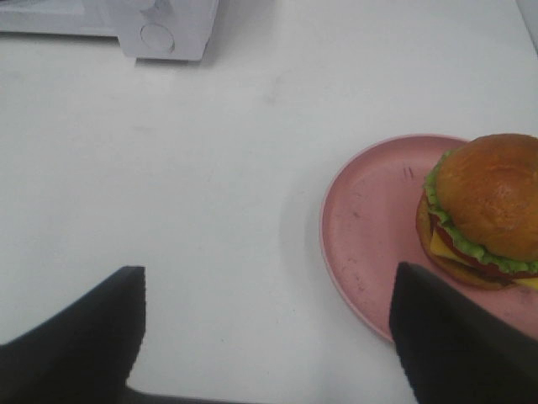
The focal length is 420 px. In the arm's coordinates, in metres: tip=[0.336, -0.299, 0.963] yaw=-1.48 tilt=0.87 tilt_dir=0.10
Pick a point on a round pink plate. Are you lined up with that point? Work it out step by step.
Round pink plate: pixel (370, 228)
Spot straight below the gripper: (267, 375)
Gap right in the picture ≈ 0.094 m
Gap up in the picture ≈ 0.119 m
Picture right, in the arm's axes = (cos(yaw), sin(yaw)) = (cos(-1.48), sin(-1.48)) = (0.091, -0.996)
Picture up, in the arm's axes = (-sin(yaw), cos(yaw)) = (0.996, 0.091)
Move = gap right * picture right + gap up * picture up = 0.094 * (0.091, -0.996) + 0.119 * (0.996, 0.091) = (0.127, -0.083) m
Target = tip + move = (0.336, -0.299) + (0.127, -0.083) = (0.463, -0.382) m
Length of the move = sqrt(0.127^2 + (-0.083)^2) = 0.152 m
Lined up (within 0.02 m)? 0.152 >= 0.02, so no
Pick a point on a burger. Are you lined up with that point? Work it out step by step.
Burger: pixel (487, 211)
Spot straight below the gripper: (267, 375)
Gap right in the picture ≈ 0.154 m
Gap up in the picture ≈ 0.095 m
Picture right, in the arm's axes = (cos(yaw), sin(yaw)) = (cos(-1.48), sin(-1.48)) = (0.091, -0.996)
Picture up, in the arm's axes = (-sin(yaw), cos(yaw)) = (0.996, 0.091)
Move = gap right * picture right + gap up * picture up = 0.154 * (0.091, -0.996) + 0.095 * (0.996, 0.091) = (0.109, -0.145) m
Target = tip + move = (0.336, -0.299) + (0.109, -0.145) = (0.445, -0.444) m
Length of the move = sqrt(0.109^2 + (-0.145)^2) = 0.181 m
Lined up (within 0.02 m)? 0.181 >= 0.02, so no
